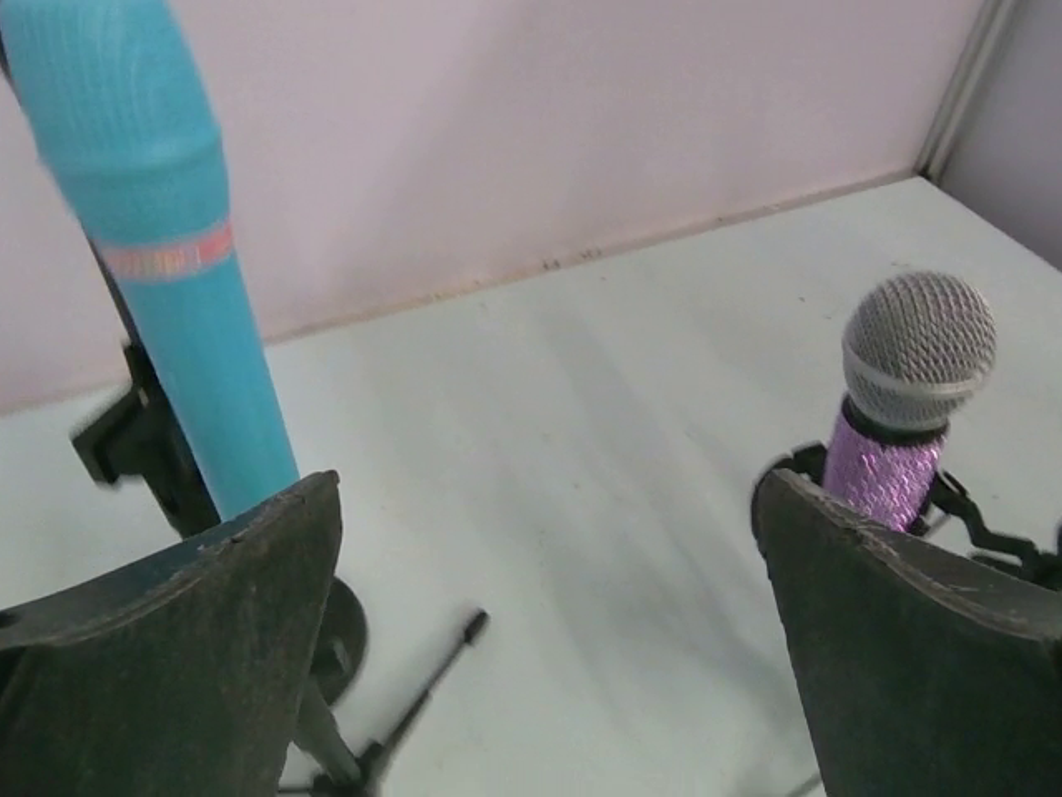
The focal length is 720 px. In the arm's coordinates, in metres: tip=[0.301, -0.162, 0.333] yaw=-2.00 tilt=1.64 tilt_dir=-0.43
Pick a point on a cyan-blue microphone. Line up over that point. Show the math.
Cyan-blue microphone: at (105, 78)
Where the gripper would land: below the picture
Offset right in the picture ≈ -0.107 m
Offset up in the picture ≈ 0.084 m
Picture right, in the arm's axes = (cos(yaw), sin(yaw)) = (cos(-2.00), sin(-2.00)) = (-0.416, -0.909)
Picture up, in the arm's axes = (-sin(yaw), cos(yaw)) = (0.909, -0.416)
Move = offset right × picture right + offset up × picture up = -0.107 × (-0.416, -0.909) + 0.084 × (0.909, -0.416) = (0.121, 0.062) m
Goal = tip + move = (0.301, -0.162) + (0.121, 0.062) = (0.422, -0.100) m
Distance to move = √(0.121² + 0.062²) = 0.136 m
Lined up before the move (within 0.02 m)? 0.136 ≥ 0.02, so no
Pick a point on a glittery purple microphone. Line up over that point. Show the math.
Glittery purple microphone: at (921, 332)
Where the gripper would land: below the picture
Offset right in the picture ≈ 0.125 m
Offset up in the picture ≈ 0.094 m
Picture right, in the arm's axes = (cos(yaw), sin(yaw)) = (cos(-2.00), sin(-2.00)) = (-0.416, -0.909)
Picture up, in the arm's axes = (-sin(yaw), cos(yaw)) = (0.909, -0.416)
Move = offset right × picture right + offset up × picture up = 0.125 × (-0.416, -0.909) + 0.094 × (0.909, -0.416) = (0.033, -0.153) m
Goal = tip + move = (0.301, -0.162) + (0.033, -0.153) = (0.334, -0.315) m
Distance to move = √(0.033² + (-0.153)²) = 0.157 m
Lined up before the move (within 0.02 m)? 0.157 ≥ 0.02, so no
